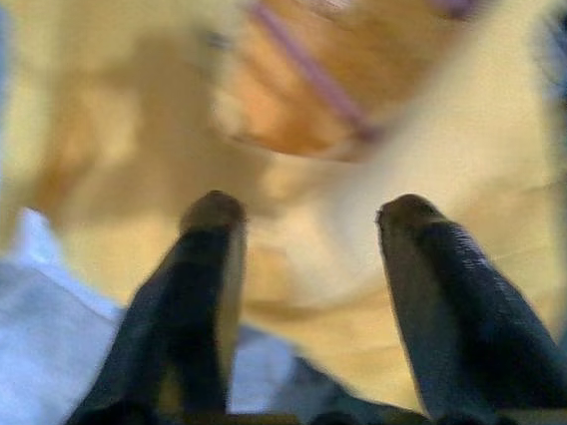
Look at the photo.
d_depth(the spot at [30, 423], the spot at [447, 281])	0.620 metres
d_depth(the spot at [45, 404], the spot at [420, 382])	0.628 metres
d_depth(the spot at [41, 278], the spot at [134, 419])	0.704 metres
